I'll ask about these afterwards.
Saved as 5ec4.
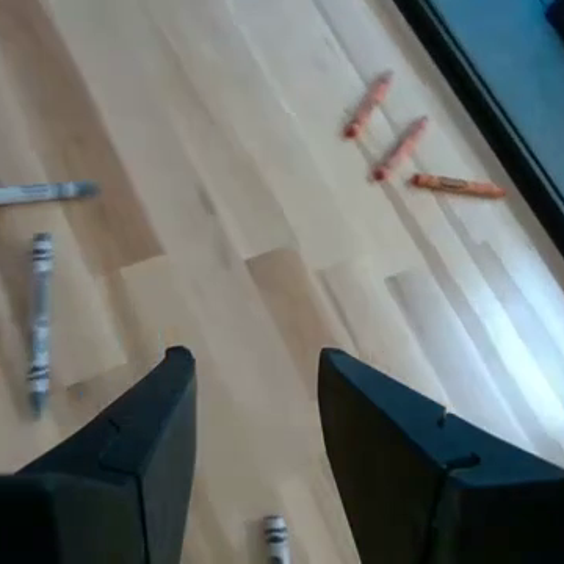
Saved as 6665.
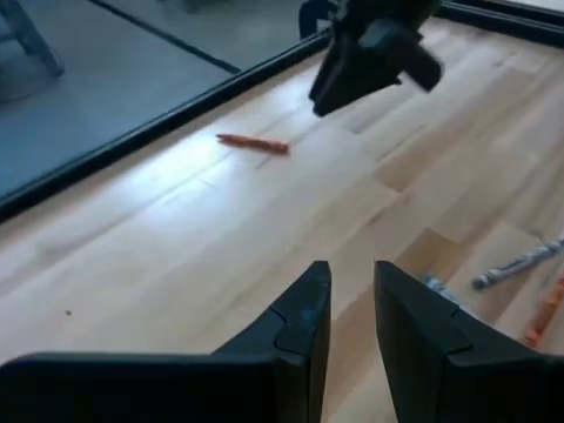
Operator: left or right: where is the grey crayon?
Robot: right
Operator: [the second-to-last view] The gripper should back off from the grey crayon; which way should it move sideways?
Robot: right
